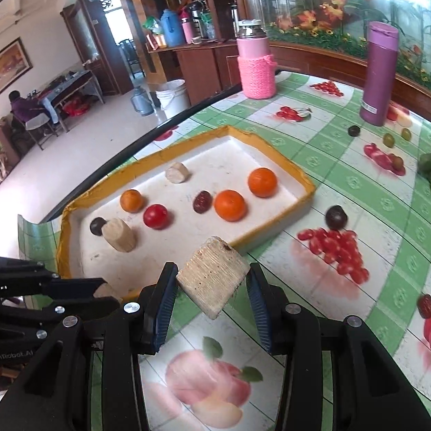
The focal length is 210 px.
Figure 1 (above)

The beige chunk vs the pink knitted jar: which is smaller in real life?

beige chunk

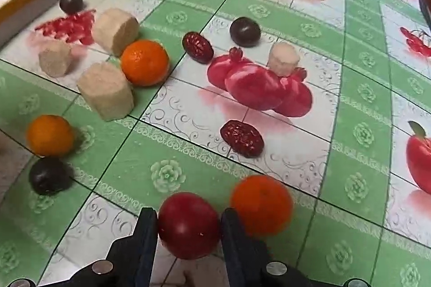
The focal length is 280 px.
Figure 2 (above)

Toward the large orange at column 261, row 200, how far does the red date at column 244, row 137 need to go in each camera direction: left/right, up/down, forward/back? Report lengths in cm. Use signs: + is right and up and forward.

[0.3, -3.4, -3.0]

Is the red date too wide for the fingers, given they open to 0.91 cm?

yes

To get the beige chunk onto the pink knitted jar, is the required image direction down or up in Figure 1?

up

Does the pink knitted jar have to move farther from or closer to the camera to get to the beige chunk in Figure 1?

closer

